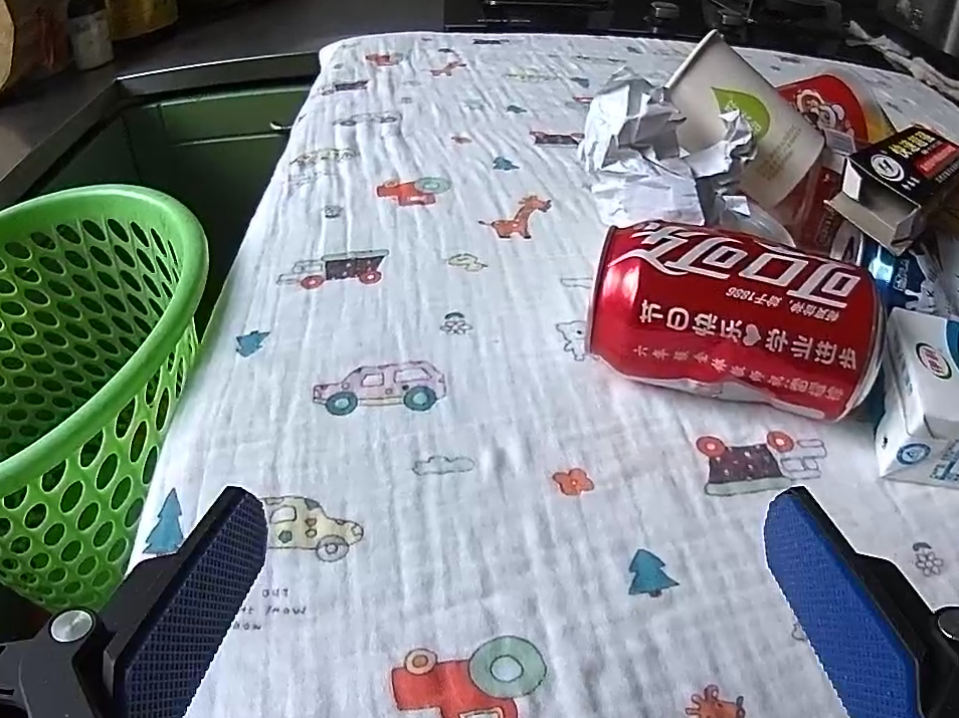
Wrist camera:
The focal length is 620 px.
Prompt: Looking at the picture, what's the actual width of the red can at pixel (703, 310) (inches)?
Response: 2.4 inches

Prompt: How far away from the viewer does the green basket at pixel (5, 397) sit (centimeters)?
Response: 35.4 centimeters

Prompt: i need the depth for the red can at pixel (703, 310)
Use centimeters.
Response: 21.0 centimeters

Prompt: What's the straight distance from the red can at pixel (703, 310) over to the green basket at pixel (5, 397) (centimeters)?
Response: 48.4 centimeters

